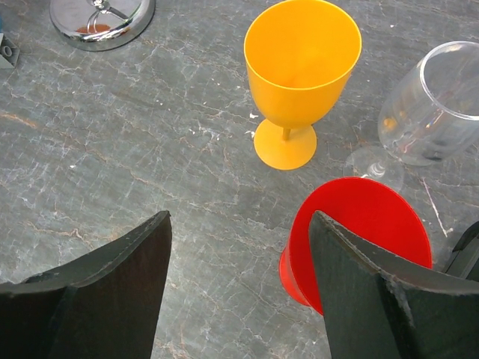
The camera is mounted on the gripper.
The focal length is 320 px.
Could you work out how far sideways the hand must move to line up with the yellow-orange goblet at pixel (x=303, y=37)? I'd say 5.2 centimeters right.
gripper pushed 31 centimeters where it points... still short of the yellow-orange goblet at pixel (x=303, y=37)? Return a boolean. false
